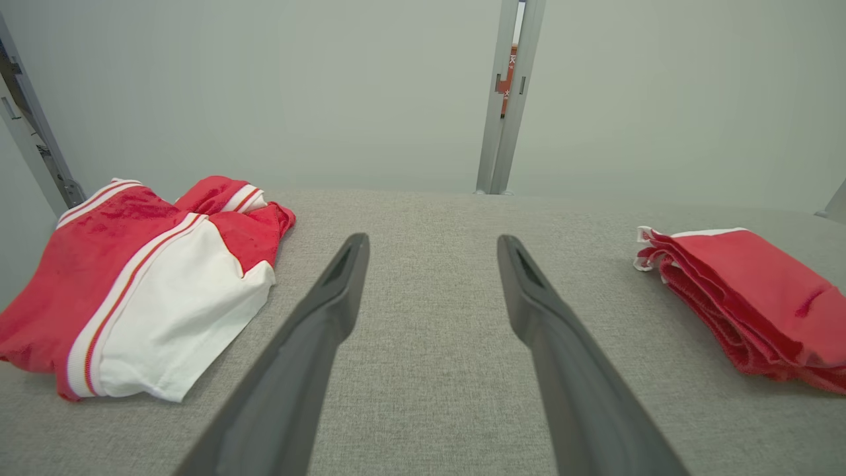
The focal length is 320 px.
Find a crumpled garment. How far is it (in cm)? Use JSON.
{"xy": [132, 285], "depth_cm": 21.3}
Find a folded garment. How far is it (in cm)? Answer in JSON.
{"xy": [747, 297], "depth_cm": 21.4}
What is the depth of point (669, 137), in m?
0.738
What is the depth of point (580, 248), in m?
0.342
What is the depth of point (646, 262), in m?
0.311
